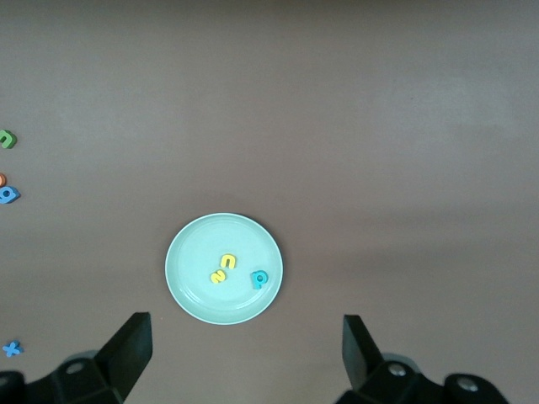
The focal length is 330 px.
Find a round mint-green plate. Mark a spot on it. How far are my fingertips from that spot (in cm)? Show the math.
Where the fingertips would meet: pixel (250, 321), depth ≈ 16.4 cm
Round mint-green plate: pixel (221, 290), depth ≈ 57.5 cm
Forward = object depth − fingertip depth = 57.5 − 16.4 = 41.1 cm
Right of the fingertips ≈ -7.7 cm
Down from the fingertips ≈ 9.5 cm
Total distance = √(forward² + right² + down²) = √(41.1² + (-7.7)² + 9.5²) = 42.9 cm
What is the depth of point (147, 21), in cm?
51.3
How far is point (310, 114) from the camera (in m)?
0.54
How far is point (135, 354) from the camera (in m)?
0.13
